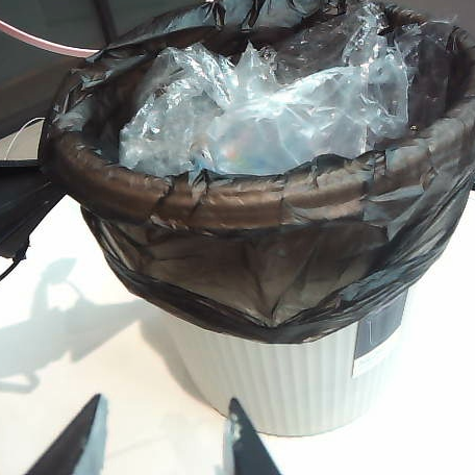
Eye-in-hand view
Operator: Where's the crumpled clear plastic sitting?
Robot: inside the lined trash bin
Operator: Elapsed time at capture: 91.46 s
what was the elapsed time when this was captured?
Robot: 91.46 s
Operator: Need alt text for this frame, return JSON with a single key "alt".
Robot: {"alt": "White ribbed trash bin with a dark liner, filled with crumpled clear plastic, with two dark gripper tips in the foreground"}
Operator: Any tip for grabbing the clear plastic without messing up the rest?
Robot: pinch a raised fold, lift straight up slowly
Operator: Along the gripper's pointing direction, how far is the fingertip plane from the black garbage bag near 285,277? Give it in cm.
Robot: 10.7
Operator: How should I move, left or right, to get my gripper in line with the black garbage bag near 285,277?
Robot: right
